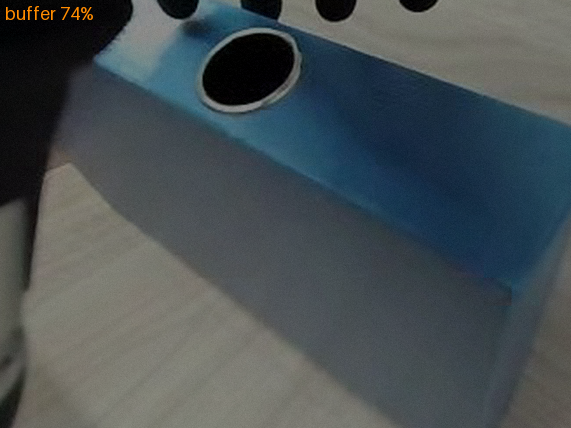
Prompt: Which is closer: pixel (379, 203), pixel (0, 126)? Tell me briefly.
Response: Of pixel (379, 203) and pixel (0, 126), the camera is closer to pixel (0, 126).

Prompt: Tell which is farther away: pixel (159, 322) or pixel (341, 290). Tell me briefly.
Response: Ranking pixel (159, 322) and pixel (341, 290) by depth, the farther comes out as pixel (159, 322).

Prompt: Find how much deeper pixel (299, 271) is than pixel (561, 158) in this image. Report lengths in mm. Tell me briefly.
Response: The difference in camera distance, pixel (299, 271) minus pixel (561, 158), is 74 mm.

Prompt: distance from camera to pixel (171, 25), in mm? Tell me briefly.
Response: In this image, the depth of pixel (171, 25) is roughly 197 mm.

